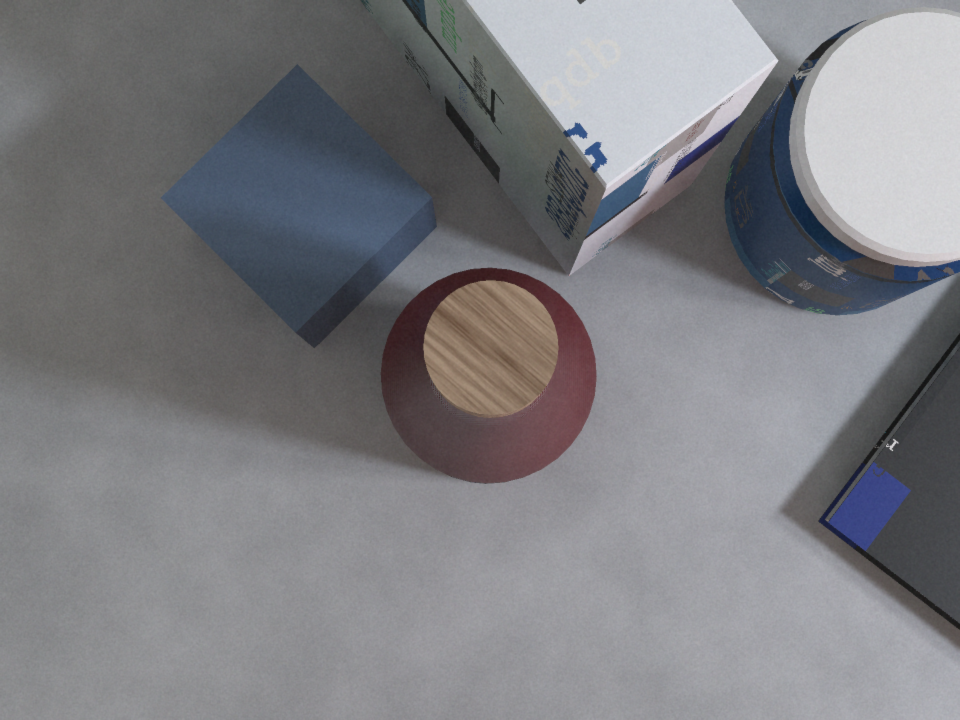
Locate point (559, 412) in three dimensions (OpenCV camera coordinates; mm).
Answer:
(21, 14, 441)

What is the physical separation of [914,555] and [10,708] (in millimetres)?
322

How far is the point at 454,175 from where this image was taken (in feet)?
2.00

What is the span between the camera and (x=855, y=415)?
23.71 inches

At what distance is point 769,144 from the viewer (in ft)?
1.67

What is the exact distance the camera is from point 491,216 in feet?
1.99

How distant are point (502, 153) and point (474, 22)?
0.12m

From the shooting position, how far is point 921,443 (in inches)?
22.97

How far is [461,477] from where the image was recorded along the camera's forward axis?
1.514ft

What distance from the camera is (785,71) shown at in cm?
61.2

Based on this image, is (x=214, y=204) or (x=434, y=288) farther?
(x=214, y=204)

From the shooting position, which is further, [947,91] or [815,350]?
[815,350]

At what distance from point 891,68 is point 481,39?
124 millimetres

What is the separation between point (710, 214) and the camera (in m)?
0.61

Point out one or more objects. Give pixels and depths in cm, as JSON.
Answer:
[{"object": "bottle", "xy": [488, 375], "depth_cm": 37.2}]

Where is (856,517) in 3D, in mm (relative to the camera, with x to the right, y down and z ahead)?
(131, 55, 582)

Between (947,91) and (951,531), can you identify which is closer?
(947,91)

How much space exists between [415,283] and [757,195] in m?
0.13
